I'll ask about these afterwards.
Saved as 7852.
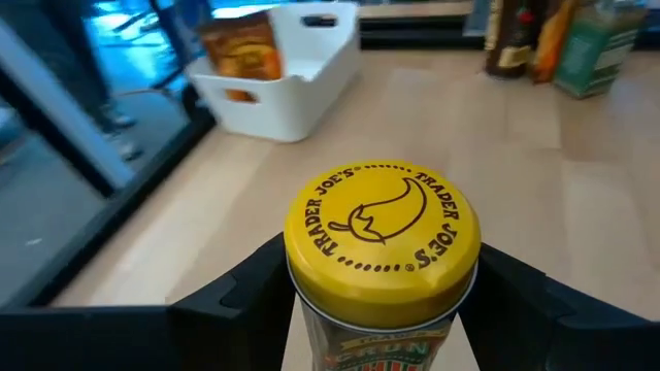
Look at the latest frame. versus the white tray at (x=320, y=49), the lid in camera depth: closer
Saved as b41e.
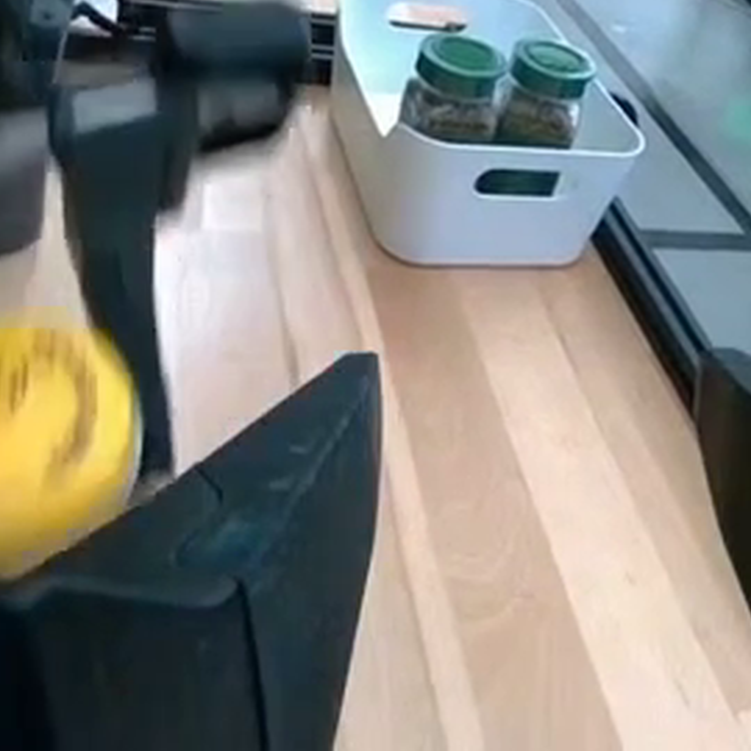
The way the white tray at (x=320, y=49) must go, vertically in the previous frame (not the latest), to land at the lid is down.
